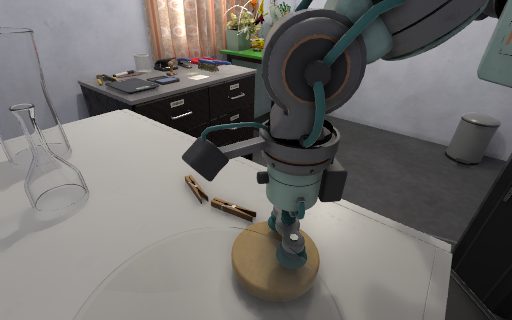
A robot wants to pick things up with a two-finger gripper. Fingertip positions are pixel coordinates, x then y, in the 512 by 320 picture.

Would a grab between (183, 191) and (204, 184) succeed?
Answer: Yes

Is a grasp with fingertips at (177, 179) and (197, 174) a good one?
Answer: No

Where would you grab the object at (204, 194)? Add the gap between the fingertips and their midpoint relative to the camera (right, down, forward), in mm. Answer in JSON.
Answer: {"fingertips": [[185, 193], [206, 186]], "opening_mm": 35, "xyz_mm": [-98, 49, 425]}

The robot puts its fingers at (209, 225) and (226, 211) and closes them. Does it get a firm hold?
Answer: No

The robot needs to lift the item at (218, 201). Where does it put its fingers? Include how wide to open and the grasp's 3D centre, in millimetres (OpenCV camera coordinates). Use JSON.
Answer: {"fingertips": [[226, 218], [239, 203]], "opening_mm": 35, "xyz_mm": [-34, 75, 386]}

